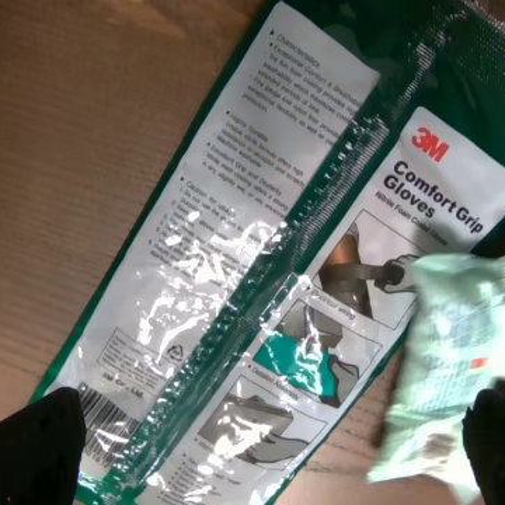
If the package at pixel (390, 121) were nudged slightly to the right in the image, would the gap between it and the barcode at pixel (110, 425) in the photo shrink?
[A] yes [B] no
[B] no
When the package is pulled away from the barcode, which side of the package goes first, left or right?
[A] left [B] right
[B] right
